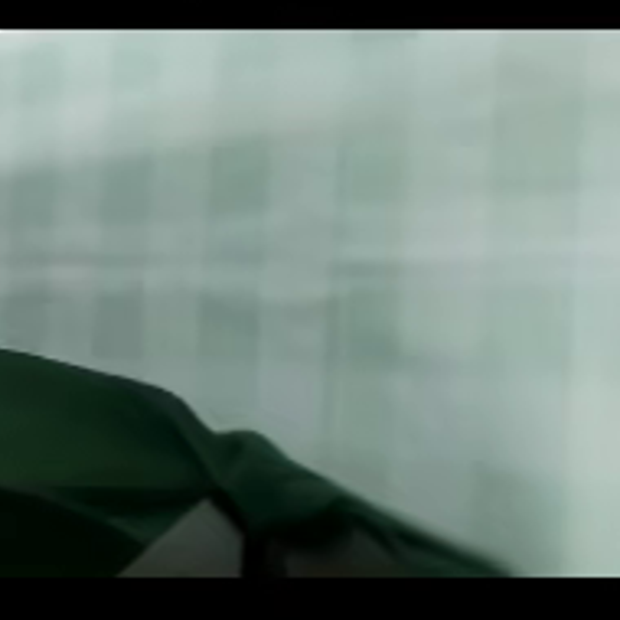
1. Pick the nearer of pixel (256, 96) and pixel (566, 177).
pixel (566, 177)
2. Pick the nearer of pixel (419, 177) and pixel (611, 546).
pixel (611, 546)
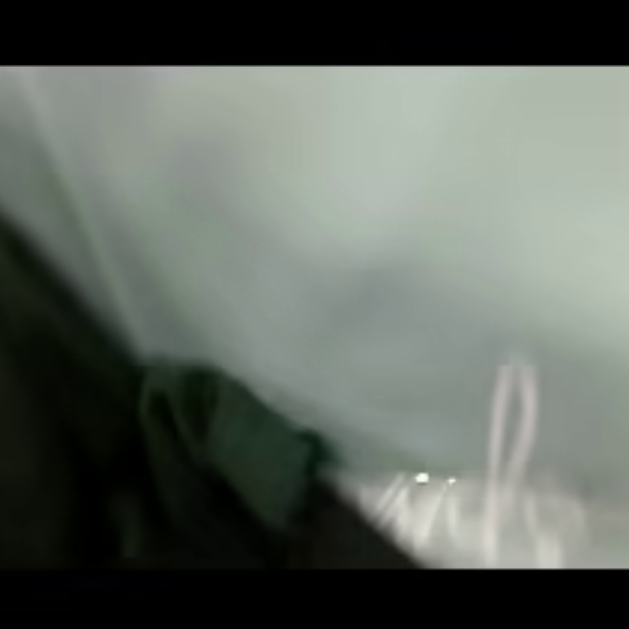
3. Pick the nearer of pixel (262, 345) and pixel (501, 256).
pixel (501, 256)
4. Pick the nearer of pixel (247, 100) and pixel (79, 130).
pixel (247, 100)
